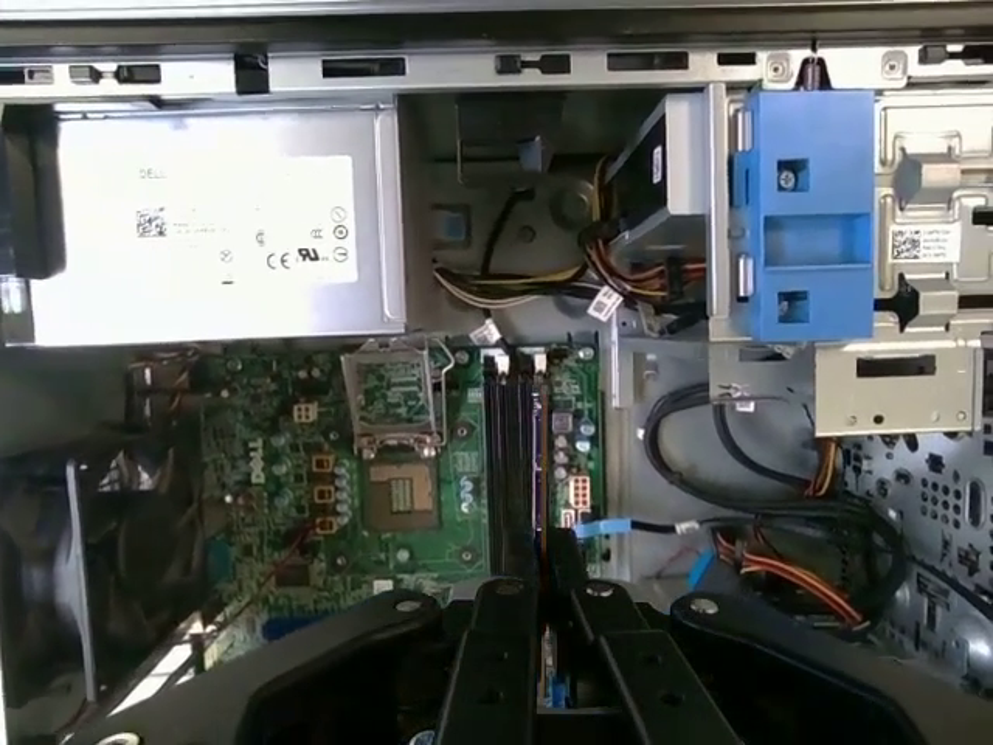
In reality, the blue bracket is 4.4 cm wide.
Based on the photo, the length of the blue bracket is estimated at 8.1 cm.
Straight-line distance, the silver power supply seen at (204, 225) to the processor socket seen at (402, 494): 19.8 cm.
